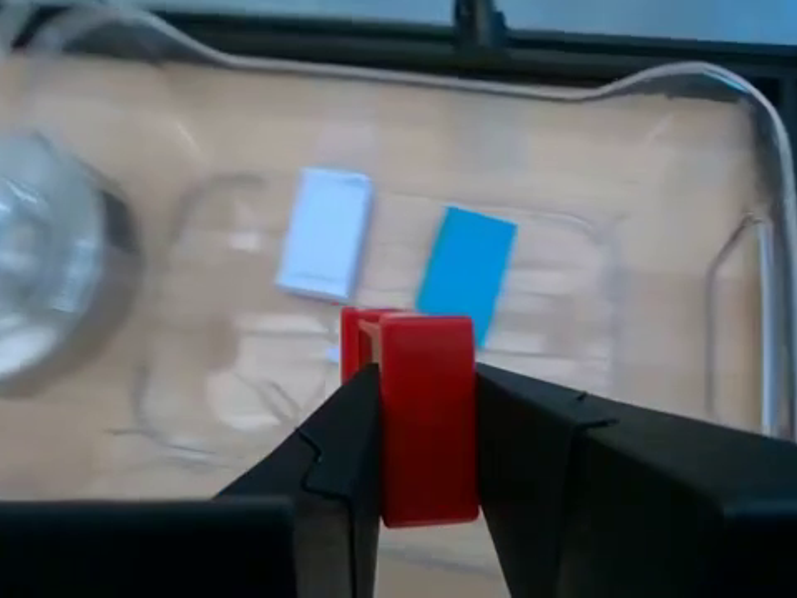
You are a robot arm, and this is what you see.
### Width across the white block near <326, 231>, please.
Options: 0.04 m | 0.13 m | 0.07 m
0.04 m

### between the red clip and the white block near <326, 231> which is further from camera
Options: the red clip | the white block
the white block

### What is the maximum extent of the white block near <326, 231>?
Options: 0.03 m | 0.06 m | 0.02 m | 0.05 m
0.06 m

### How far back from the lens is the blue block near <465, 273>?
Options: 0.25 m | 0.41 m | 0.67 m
0.25 m

